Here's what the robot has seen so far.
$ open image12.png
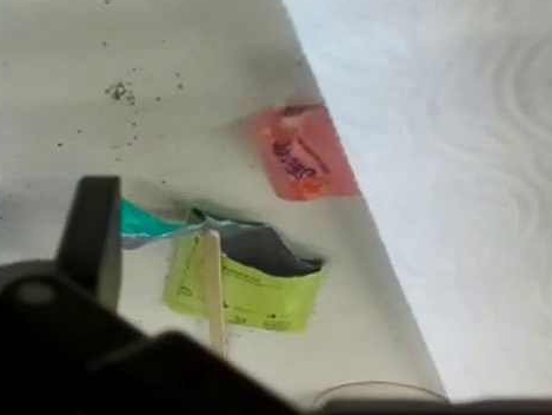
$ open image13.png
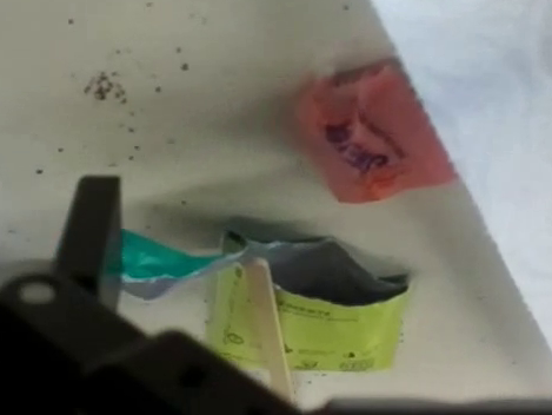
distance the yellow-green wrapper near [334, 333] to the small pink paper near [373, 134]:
80 millimeters
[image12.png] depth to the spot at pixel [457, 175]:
289 millimeters
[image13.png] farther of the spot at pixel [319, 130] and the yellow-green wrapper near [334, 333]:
The yellow-green wrapper near [334, 333]
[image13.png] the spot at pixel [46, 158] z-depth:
222 millimeters
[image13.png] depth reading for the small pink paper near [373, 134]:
204 millimeters
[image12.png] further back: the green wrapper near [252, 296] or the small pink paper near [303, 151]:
The green wrapper
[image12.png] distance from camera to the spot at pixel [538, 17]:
240 millimeters
